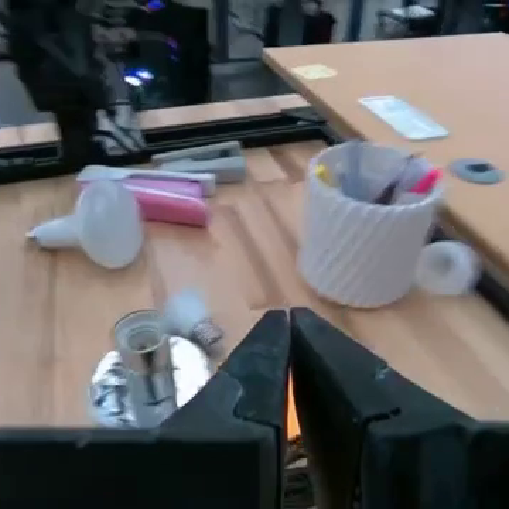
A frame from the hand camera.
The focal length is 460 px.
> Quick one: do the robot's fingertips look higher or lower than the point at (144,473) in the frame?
Higher
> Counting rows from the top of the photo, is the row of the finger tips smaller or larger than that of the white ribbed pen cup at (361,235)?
Larger
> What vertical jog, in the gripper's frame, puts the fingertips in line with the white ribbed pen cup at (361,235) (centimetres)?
Down by 6.6 cm
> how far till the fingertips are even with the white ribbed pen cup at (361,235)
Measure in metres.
0.271 m
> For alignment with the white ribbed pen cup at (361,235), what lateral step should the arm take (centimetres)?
Right by 8.2 cm
